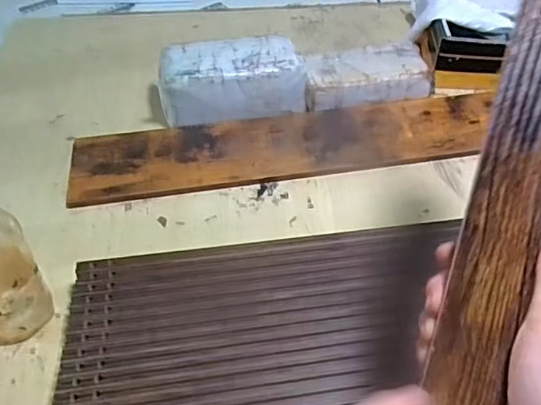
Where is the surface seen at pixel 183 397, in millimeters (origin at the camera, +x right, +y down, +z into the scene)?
(-80, 179, 485)

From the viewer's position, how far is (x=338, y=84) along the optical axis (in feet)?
2.680

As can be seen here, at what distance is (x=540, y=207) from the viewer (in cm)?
29.2

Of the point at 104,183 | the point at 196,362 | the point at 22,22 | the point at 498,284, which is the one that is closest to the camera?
the point at 498,284

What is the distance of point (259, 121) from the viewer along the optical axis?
0.823m

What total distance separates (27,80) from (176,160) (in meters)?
0.344

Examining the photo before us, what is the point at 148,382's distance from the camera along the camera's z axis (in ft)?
1.626

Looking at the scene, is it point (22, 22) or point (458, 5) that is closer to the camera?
point (458, 5)

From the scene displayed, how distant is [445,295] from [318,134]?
533 mm

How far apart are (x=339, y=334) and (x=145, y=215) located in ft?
1.024

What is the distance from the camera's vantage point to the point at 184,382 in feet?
1.625

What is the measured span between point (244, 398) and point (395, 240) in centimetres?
25.0

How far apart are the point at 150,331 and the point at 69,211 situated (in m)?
0.255

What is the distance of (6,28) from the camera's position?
107.3cm

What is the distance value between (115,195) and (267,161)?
8.53 inches

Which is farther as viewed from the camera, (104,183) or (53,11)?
(53,11)

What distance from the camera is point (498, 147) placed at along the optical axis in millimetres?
310

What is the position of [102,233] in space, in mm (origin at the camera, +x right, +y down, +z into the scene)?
(-215, 40, 680)

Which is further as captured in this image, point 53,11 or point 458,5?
point 53,11

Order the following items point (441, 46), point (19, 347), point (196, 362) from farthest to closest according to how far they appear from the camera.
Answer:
point (441, 46) → point (19, 347) → point (196, 362)

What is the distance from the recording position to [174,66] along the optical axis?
771mm

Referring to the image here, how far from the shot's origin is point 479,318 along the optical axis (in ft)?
0.941

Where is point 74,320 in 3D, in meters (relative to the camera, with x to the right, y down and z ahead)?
(-0.200, 0.121, 0.544)
